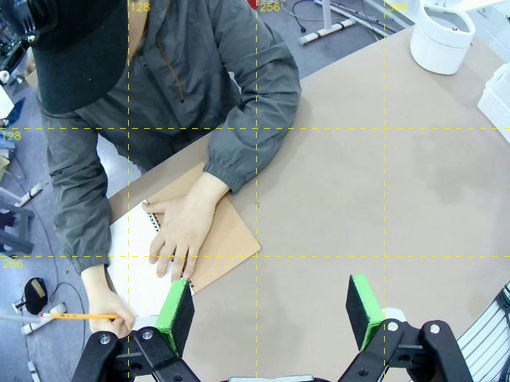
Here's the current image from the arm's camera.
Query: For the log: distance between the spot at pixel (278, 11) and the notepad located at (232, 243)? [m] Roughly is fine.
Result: I'd say 2.19 metres.
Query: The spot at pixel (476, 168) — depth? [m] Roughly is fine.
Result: Its depth is about 0.45 metres.
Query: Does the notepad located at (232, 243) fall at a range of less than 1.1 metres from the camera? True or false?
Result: true
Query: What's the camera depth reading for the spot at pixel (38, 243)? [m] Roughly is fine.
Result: I'd estimate 1.57 metres.
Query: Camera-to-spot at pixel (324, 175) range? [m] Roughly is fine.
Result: About 0.50 metres from the camera.
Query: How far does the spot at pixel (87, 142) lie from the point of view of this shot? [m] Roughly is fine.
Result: The camera is 0.49 metres from the spot at pixel (87, 142).
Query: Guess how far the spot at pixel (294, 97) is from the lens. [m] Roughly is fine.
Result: I'd estimate 0.50 metres.
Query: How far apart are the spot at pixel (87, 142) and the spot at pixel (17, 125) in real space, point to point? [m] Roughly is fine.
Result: Somewhere around 2.63 metres.
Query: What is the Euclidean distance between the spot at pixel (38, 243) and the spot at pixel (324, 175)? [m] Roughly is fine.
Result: Around 1.97 metres, point to point.
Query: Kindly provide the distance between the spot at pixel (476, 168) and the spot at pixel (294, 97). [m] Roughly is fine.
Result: 0.40 metres or so.
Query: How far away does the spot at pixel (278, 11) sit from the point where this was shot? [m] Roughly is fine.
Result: The depth is 2.00 metres.
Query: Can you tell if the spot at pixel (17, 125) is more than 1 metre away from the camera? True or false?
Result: true
